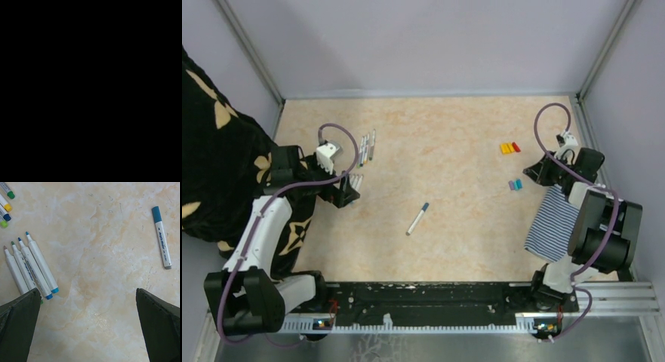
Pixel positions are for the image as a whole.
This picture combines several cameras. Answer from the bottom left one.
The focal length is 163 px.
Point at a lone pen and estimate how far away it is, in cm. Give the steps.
Pixel: (163, 244)
Opposite edges: (154, 206), (168, 269)
Size in the image = sqrt((168 - 154)**2 + (269 - 206)**2) = 65 px
Real size ~ 12.2 cm
Depth = focal length * real size / size in the image = 163 * 12.2 / 65 = 30.6 cm
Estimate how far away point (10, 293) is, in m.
0.261
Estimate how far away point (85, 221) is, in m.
0.290
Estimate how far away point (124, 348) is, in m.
0.289
